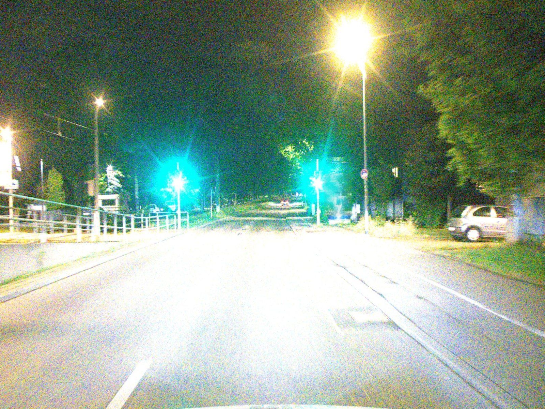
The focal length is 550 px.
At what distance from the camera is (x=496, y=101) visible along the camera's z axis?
10057 mm

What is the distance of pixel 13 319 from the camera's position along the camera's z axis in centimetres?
735

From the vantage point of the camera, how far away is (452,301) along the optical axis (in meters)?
8.24

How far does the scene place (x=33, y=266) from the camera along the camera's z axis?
11.0 m

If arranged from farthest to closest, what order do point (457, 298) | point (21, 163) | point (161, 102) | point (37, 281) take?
point (21, 163) > point (161, 102) > point (37, 281) > point (457, 298)

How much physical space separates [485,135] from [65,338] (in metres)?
8.85

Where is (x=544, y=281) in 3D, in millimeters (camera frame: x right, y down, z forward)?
(4640, 1247, 9458)

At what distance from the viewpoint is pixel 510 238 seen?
15.8 meters

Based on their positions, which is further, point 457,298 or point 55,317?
point 457,298

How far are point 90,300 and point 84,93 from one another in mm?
36540

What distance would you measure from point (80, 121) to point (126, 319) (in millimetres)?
37606

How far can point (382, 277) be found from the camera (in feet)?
35.3

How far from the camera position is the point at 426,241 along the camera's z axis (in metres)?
20.1

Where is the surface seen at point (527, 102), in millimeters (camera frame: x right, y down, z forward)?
(4627, -1767, 10025)

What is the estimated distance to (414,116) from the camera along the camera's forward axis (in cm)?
5793

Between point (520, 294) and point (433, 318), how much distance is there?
222 centimetres

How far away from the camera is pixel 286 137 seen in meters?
52.9

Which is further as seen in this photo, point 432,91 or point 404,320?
point 432,91

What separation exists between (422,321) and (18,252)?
7.52 m

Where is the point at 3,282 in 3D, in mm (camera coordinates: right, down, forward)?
(-4743, 1310, 9634)

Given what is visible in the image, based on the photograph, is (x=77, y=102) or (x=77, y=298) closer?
(x=77, y=298)

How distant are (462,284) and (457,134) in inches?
174

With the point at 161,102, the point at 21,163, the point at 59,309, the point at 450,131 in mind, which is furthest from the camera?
the point at 21,163
